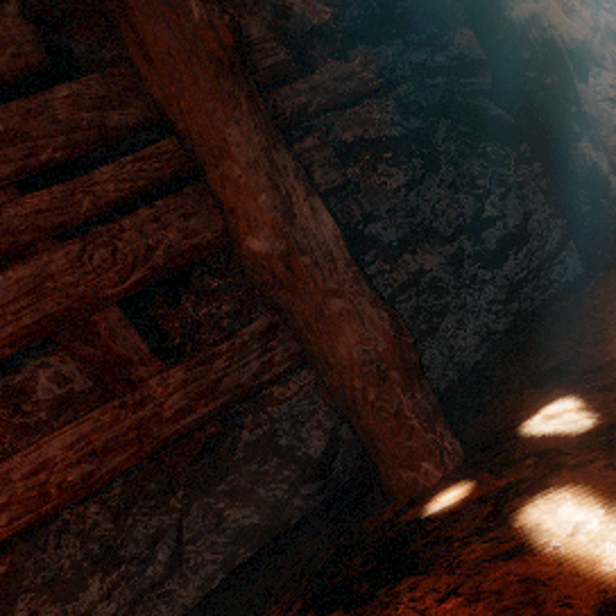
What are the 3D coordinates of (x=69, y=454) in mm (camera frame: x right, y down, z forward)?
(-789, 495, 2427)

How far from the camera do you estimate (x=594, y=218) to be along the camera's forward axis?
150 inches

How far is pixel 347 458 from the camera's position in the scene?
3.54 meters

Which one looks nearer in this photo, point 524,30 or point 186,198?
point 186,198

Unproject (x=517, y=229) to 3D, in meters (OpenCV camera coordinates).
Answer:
(1.17, -0.42, 4.02)

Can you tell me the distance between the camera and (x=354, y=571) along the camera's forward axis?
2.16m

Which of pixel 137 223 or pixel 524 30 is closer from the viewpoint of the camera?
pixel 137 223

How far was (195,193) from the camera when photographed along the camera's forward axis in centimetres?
280

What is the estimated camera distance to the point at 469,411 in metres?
3.41

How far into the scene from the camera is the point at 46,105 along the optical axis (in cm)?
265

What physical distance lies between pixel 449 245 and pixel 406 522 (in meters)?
1.90

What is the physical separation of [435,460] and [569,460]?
0.61 metres

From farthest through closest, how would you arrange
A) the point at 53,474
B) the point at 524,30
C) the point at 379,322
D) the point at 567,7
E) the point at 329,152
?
the point at 567,7 → the point at 524,30 → the point at 329,152 → the point at 379,322 → the point at 53,474

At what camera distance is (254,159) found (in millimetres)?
2609

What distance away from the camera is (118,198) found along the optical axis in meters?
2.69

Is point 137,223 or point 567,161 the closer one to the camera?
point 137,223

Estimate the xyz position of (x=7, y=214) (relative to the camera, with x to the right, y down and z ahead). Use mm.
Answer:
(-989, -297, 2536)

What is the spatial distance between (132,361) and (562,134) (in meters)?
2.47

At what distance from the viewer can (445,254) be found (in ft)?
12.6

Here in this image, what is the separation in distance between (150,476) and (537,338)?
6.64ft

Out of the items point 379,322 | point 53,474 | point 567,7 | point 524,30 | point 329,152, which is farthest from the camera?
point 567,7

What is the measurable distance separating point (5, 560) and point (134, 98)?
74.3 inches

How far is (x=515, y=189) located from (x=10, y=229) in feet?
8.69
